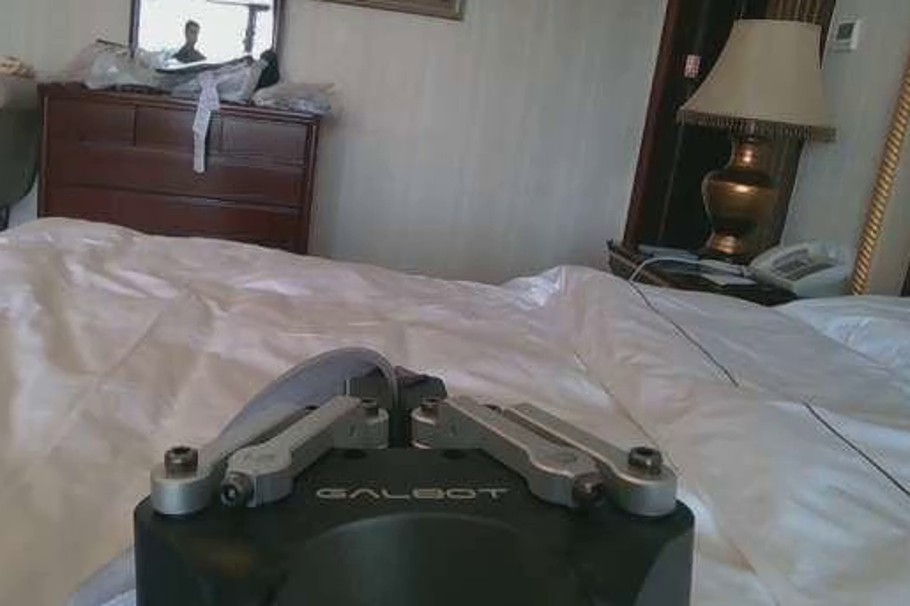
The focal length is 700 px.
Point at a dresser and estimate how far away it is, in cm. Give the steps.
Pixel: (117, 152)
Edge pixels: (44, 149), (312, 184)
Span in the image = sqrt((312 - 44)**2 + (184 - 149)**2) = 270 px
Actual span ~ 113.7 cm
Distance = focal length * actual span / span in the image = 700 * 113.7 / 270 = 294.8 cm
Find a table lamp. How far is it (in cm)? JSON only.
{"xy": [760, 92], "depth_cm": 196.9}
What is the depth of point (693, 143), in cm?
324.7
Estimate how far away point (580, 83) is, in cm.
338.8
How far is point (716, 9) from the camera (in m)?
3.167
